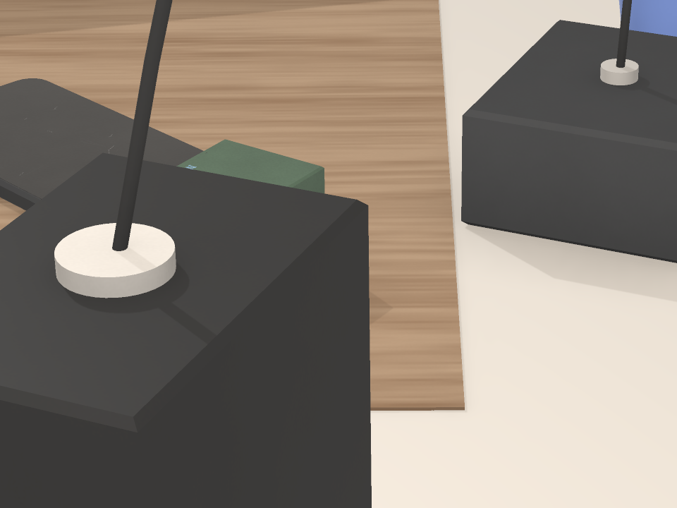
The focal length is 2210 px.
Q1. Along the viewing direction, how far away is pixel 497,329, in cm? Digits only.
A1. 74.9

Q2. what depth is pixel 561,159 at
[cm] Digits only.
A2. 79.0

Q3. I want to know how far pixel 355,355 is from the camera. [cm] Digits only.
A3. 52.8

Q4. Tell me how far into the scene pixel 675,142 sits, measured from the camera. [cm] Digits only.
A4. 77.0

Q5. Estimate, in the real 3D scene, the distance from pixel 366,471 to pixel 561,159. [cm] Digits only.
A5. 26.6

Q6. how far past pixel 366,471 is pixel 496,222, depth-wise
[cm] Digits only.
A6. 26.4

Q7. Estimate, in the real 3D scene, the distance from pixel 497,329 to pixel 496,222. [cm] Digits only.
A7. 7.4

